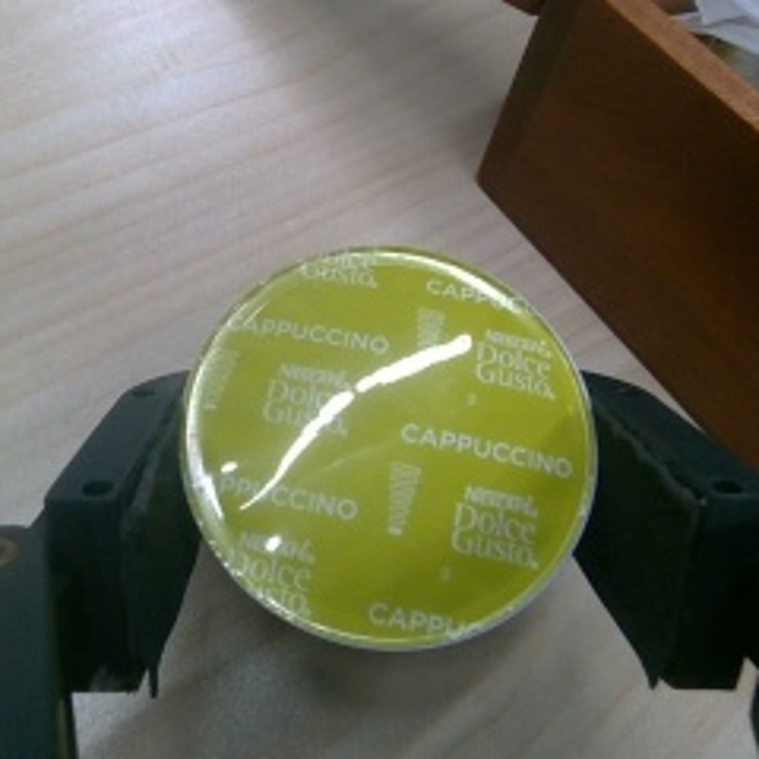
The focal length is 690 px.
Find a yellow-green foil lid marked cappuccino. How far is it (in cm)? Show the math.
Position in the image: (390, 444)
Edge pixels: (185, 447), (592, 447)
Apparent size = 592 - 185 = 407 px
Physical size: about 4.7 cm
Distance = focal length * physical size / apparent size = 690 * 4.7 / 407 = 8.0 cm
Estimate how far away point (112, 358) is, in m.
0.129
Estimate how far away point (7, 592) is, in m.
0.060
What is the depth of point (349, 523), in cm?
7.6
